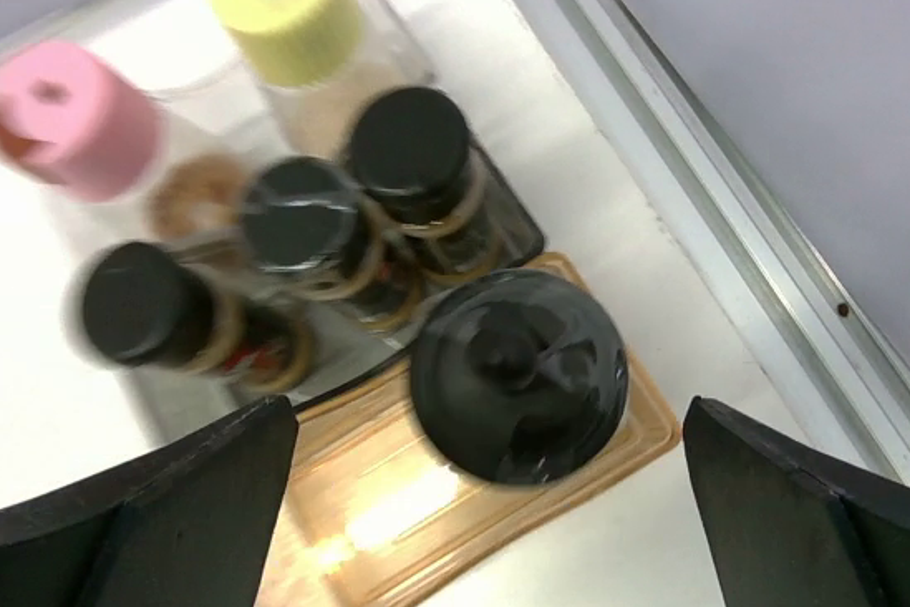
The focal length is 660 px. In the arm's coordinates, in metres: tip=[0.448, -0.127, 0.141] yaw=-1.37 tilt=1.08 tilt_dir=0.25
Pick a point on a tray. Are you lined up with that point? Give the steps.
Tray: pixel (375, 571)
Where the gripper would land if lowered straight down: (495, 418)
Gap right in the picture ≈ -0.064 m
Gap up in the picture ≈ -0.056 m
Picture right, in the arm's axes = (cos(yaw), sin(yaw)) = (cos(-1.37), sin(-1.37)) = (0.199, -0.980)
Picture up, in the arm's axes = (-sin(yaw), cos(yaw)) = (0.980, 0.199)
Move = gap right × picture right + gap up × picture up = -0.064 × (0.199, -0.980) + (-0.056) × (0.980, 0.199) = (-0.068, 0.052) m
Target = tip + move = (0.448, -0.127) + (-0.068, 0.052) = (0.380, -0.075) m
Length of the move = √((-0.068)² + 0.052²) = 0.086 m
Lined up (within 0.02 m)? 0.086 ≥ 0.02, so no
